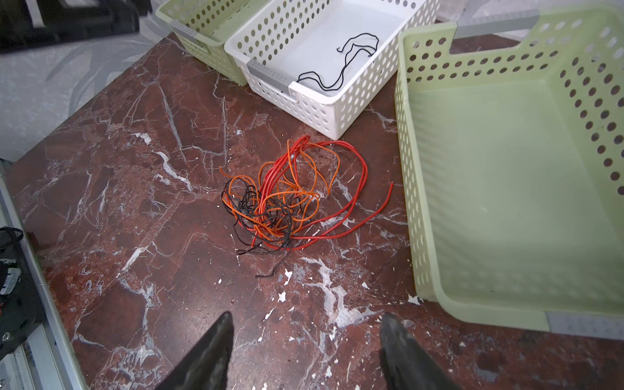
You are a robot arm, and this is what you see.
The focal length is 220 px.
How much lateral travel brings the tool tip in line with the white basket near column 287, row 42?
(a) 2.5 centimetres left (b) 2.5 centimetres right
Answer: a
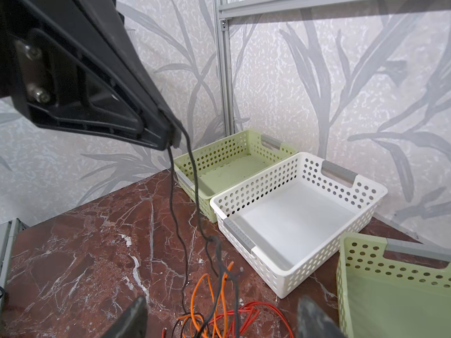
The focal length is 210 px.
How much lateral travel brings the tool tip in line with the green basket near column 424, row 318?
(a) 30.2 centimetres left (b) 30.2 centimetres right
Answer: b
